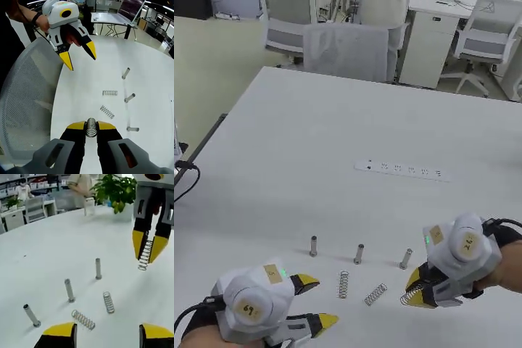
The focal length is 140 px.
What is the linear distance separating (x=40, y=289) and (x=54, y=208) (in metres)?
2.88

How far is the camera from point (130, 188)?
0.69m

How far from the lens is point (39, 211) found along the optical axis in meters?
2.83

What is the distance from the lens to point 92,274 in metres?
0.38

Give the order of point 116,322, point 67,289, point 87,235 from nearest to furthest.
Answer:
point 116,322, point 67,289, point 87,235

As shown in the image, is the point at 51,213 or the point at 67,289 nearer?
the point at 67,289

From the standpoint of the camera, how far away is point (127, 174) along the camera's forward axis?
4886mm

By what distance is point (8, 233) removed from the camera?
2.956ft

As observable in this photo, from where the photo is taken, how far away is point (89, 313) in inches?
10.31

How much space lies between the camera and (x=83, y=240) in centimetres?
60.1

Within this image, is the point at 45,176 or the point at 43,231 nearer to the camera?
the point at 43,231

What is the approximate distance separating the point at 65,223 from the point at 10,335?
787mm

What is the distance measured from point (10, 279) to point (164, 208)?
0.45 metres

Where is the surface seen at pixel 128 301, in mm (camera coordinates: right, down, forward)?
(89, 90, 277)

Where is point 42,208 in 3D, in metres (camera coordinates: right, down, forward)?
(-1.055, -1.191, 2.855)

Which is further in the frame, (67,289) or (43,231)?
(43,231)

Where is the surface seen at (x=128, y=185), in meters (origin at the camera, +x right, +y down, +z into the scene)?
(0.230, -0.456, 0.692)

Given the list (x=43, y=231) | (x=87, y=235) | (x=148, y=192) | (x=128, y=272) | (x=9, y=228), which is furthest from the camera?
(x=9, y=228)

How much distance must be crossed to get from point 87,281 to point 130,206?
0.66 m

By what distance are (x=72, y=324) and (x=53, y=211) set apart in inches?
124.25

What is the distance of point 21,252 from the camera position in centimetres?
55.6

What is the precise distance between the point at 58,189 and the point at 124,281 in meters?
4.31

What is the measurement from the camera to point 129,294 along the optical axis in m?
0.30
